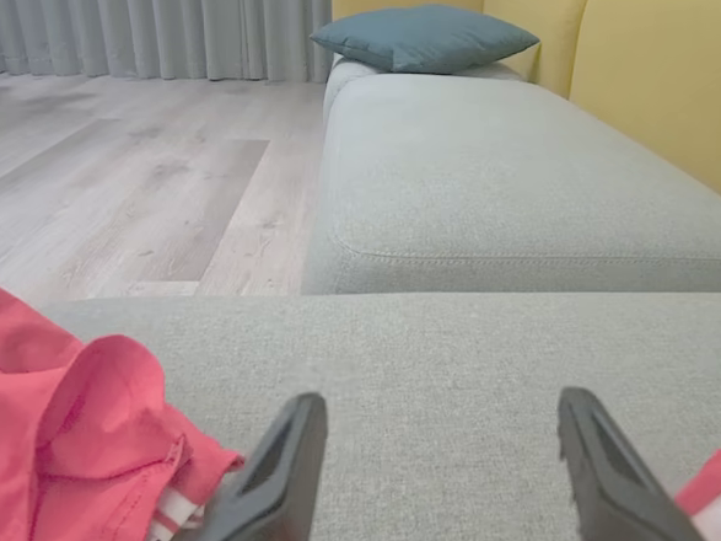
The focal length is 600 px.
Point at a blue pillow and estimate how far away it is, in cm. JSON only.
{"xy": [430, 37], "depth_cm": 155.7}
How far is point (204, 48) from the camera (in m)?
3.27
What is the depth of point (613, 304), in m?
0.45
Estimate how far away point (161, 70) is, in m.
3.29
